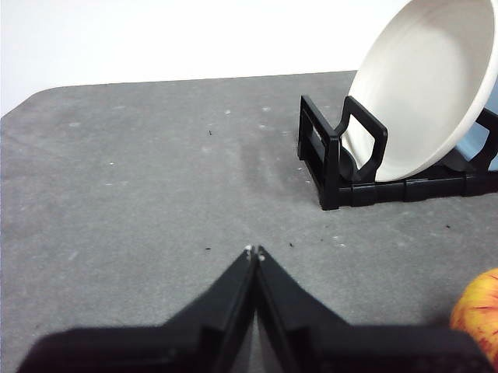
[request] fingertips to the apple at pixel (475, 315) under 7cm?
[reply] No
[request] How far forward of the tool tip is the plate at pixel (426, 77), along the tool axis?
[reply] 26.7cm or so.
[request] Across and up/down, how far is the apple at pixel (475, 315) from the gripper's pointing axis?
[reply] It's 11.3cm right and 5.4cm down.
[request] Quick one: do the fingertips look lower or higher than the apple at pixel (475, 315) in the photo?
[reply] The fingertips are higher in the photo.
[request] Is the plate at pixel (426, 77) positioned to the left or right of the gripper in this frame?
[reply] From what I can see, right.
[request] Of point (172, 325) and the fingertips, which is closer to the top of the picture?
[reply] The fingertips are nearer the top of the picture than point (172, 325).
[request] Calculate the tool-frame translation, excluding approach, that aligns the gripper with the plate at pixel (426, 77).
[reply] You'd move 17.6cm right and 5.0cm up.
